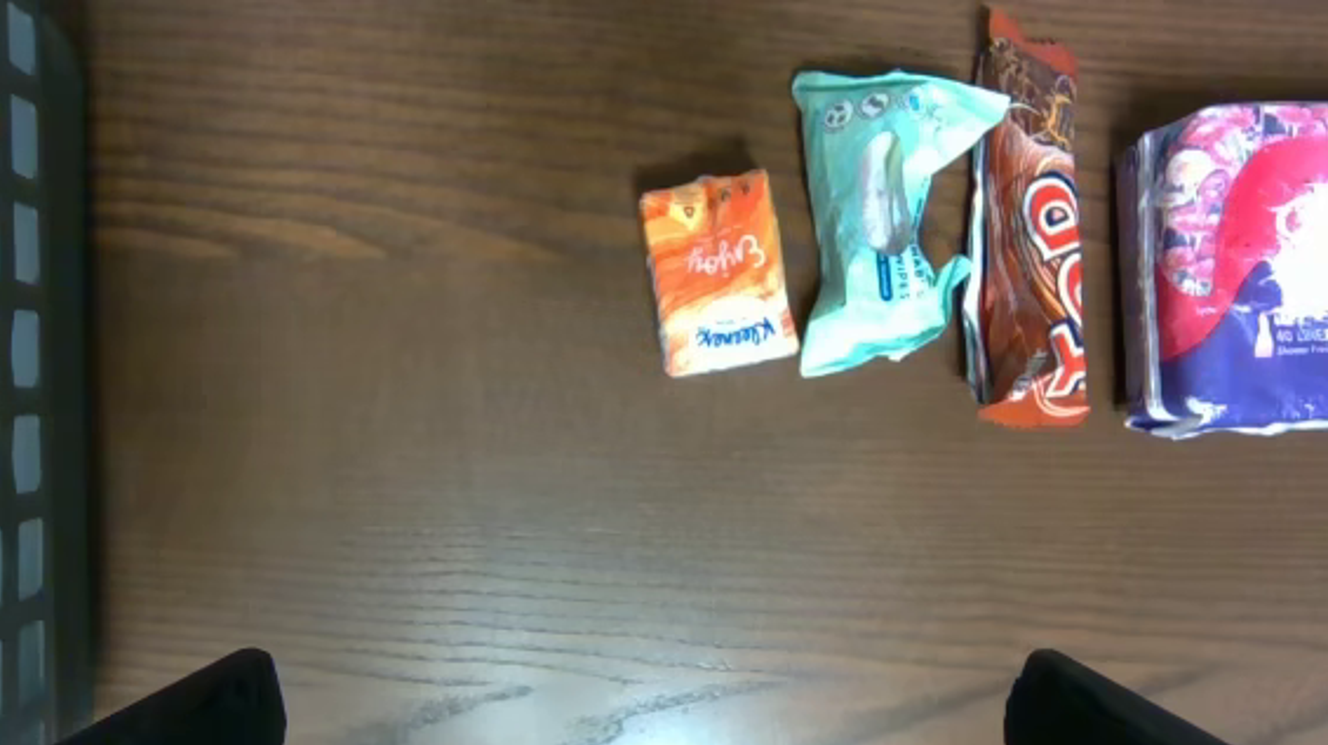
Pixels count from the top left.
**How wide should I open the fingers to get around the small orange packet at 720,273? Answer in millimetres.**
51 millimetres

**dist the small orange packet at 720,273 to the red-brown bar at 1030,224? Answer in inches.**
4.9 inches

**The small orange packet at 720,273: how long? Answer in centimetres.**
7.6 centimetres

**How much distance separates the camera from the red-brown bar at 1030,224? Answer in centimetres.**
29.6 centimetres

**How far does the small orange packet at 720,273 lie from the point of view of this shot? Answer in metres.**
0.291 metres

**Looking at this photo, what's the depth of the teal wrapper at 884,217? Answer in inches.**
11.3 inches

